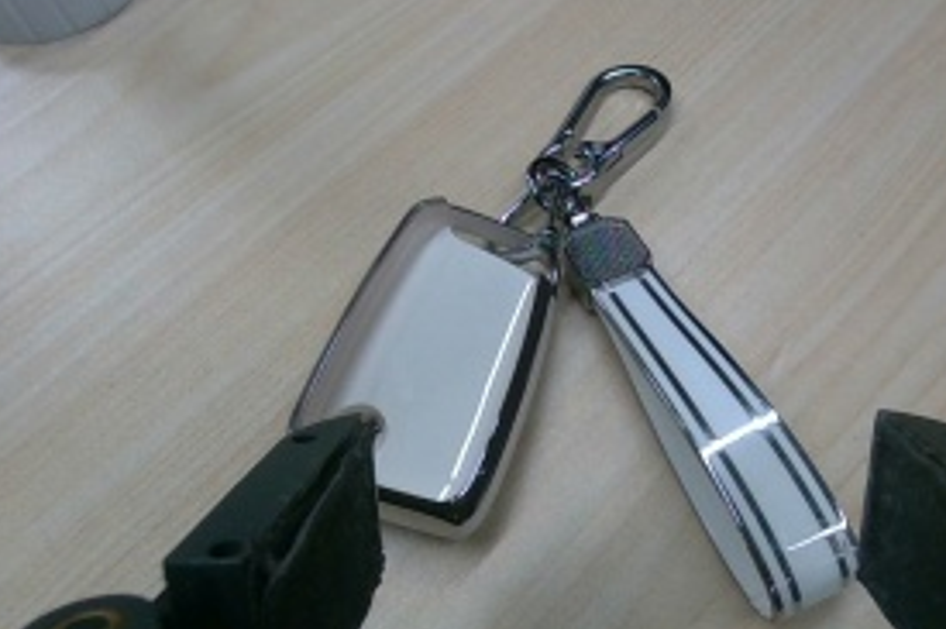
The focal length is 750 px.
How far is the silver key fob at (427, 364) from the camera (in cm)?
15.2
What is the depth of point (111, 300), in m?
0.17
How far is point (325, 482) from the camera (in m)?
0.08
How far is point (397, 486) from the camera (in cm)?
13.8
